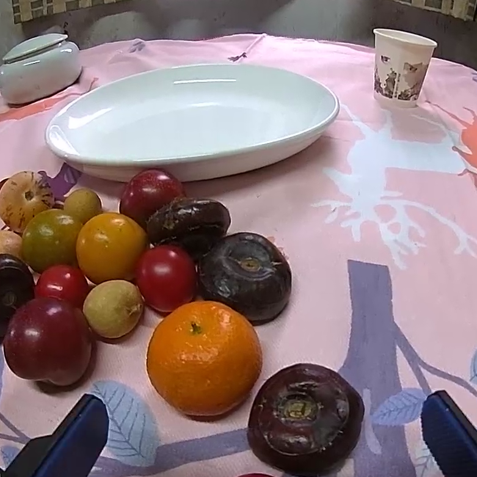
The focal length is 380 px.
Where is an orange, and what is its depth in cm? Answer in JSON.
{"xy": [205, 352], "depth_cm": 12.8}
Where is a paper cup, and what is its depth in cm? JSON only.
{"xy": [405, 54], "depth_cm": 31.7}
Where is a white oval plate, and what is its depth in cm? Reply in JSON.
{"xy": [202, 120], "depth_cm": 31.9}
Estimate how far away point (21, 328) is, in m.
0.13
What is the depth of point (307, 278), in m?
0.20
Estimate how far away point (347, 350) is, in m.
0.17
